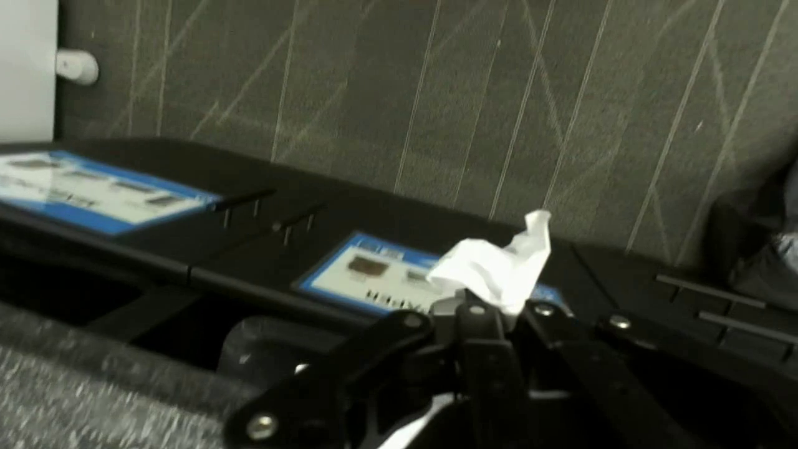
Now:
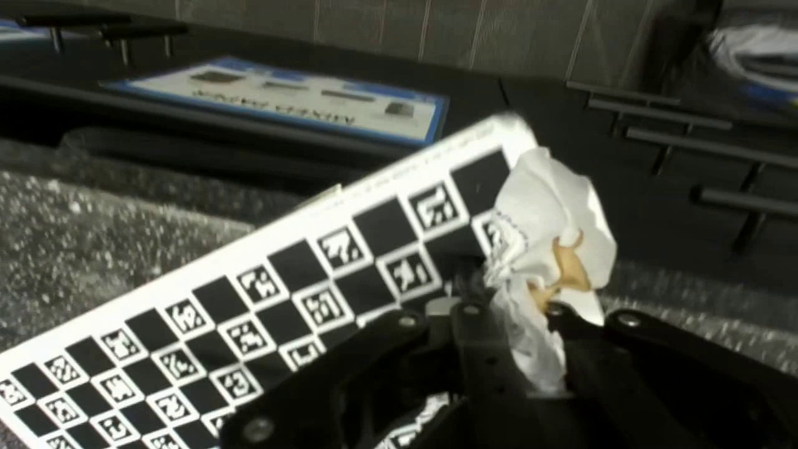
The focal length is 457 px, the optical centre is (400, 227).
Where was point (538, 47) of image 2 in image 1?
[602, 219]
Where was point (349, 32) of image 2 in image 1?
[428, 188]
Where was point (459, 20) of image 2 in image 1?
[530, 188]
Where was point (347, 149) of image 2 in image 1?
hidden
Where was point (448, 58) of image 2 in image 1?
[517, 219]
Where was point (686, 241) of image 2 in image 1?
out of view
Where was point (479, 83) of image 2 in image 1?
[565, 260]
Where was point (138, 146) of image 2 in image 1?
[313, 342]
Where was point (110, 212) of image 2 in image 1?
out of view
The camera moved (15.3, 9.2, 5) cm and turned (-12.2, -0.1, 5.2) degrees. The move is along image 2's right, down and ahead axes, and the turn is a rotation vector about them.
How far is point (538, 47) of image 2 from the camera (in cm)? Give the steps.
Match in image 1: (602, 219)
Lens distortion: small
Corrected for the turn = (602, 219) rotated by (12.2, 0.1, -5.2) degrees = (603, 101)
Parallax in x = 603 - 538 = 65 px
Pixels from centre = 603 - 400 = 203 px
Depth = (focal length * move right - pixels from centre * move ahead) / parallax = (457 * 15.3 - 203 * 5) / 65 = (6992.1 - 1015) / 65 = 5977.1 / 65 = 92.0 cm
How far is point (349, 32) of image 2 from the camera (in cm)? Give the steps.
Match in image 1: (428, 188)
Lens distortion: small
Corrected for the turn = (428, 188) rotated by (12.2, 0.1, -5.2) degrees = (422, 84)
Parallax in x = 422 - 349 = 73 px
Pixels from centre = 422 - 400 = 22 px
Depth = (focal length * move right - pixels from centre * move ahead) / parallax = (457 * 15.3 - 22 * 5) / 73 = (6992.1 - 110) / 73 = 6882.1 / 73 = 94.3 cm
